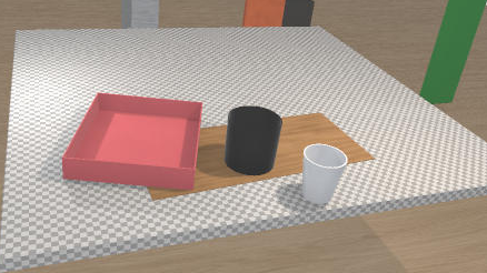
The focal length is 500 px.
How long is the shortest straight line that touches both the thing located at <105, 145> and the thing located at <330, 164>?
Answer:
0.193 meters
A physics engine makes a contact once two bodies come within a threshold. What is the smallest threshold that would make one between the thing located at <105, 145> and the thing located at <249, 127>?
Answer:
0.053 meters
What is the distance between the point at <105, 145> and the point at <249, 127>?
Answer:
0.293 meters
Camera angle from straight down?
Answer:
60 deg
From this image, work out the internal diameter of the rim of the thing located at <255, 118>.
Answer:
0.102 meters
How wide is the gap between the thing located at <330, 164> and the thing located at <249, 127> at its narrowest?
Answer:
0.062 meters
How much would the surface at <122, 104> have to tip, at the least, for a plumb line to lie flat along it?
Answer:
0 deg
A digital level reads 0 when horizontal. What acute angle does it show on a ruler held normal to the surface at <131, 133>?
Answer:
90 deg
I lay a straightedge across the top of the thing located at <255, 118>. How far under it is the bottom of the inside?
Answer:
0.089 meters
